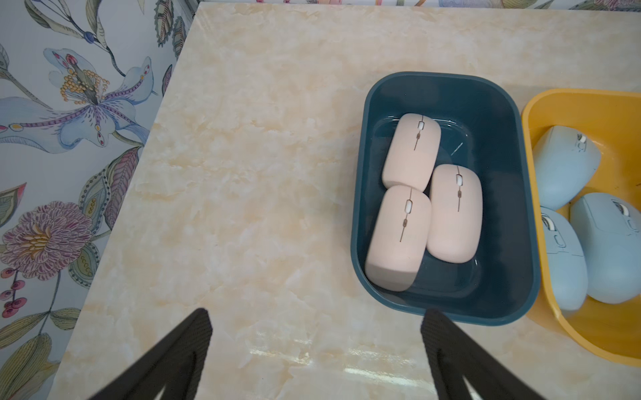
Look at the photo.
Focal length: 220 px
required lateral move for the blue bin at 484,292: Right
the blue bin at 484,292 approach-axis distance ahead of gripper: 10 cm
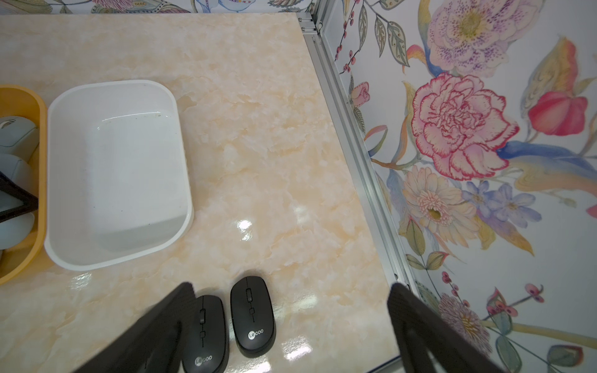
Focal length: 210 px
required lateral move for the black mouse at 252,311: Left
the black mouse at 252,311 approach-axis distance ahead of gripper: 12 cm
